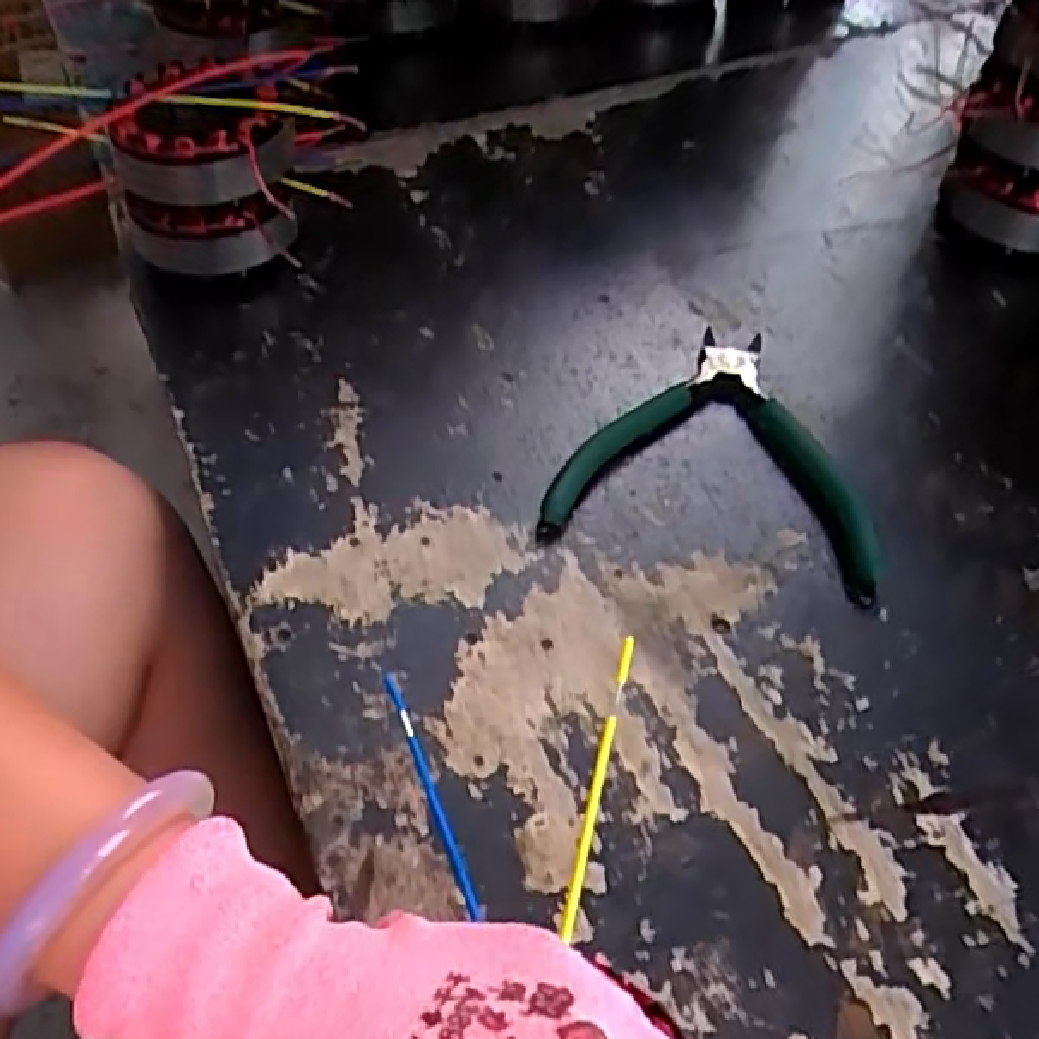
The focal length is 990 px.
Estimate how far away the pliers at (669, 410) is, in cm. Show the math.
Edges: (540, 504), (878, 568)
Physical size across the line of sight: about 15.0 cm
Size in the image = sqrt((878 - 540)^2 + (568 - 504)^2) = 344 px
Distance = focal length * physical size / size in the image = 990 * 15.0 / 344 = 43.2 cm
